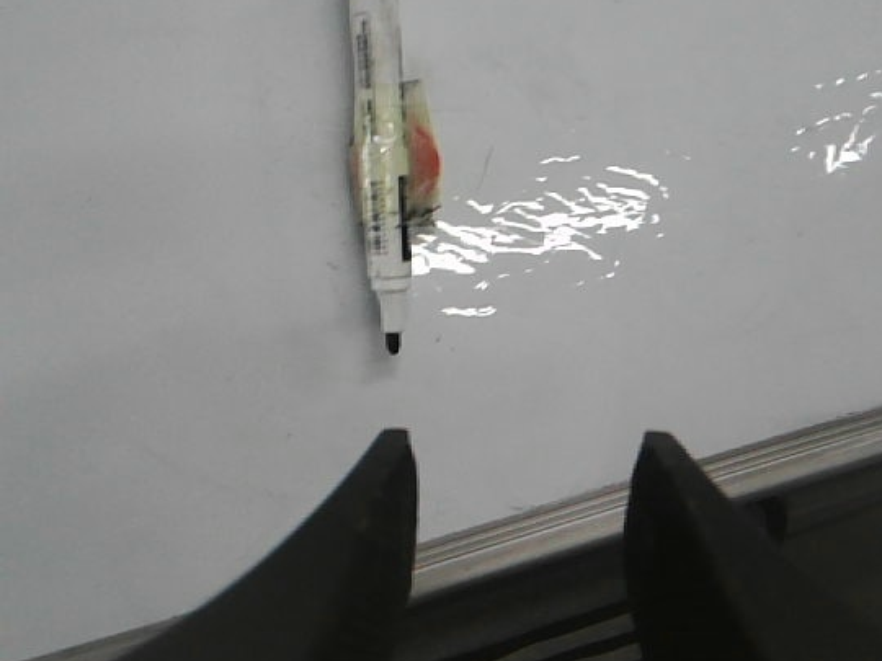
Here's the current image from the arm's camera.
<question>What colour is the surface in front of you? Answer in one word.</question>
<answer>White</answer>
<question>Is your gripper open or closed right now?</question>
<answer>It is open.</answer>
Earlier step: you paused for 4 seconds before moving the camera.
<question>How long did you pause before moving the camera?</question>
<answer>4 seconds</answer>
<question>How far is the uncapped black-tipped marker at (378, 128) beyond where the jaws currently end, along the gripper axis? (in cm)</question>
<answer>Looks like 14.9 centimeters.</answer>
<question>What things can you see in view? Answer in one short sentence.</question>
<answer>I see a marker with a piece of yellowish and red material by it on a glossy surface, and my two dark gripper fingers.</answer>
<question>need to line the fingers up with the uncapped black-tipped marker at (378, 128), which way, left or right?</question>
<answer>Left!</answer>
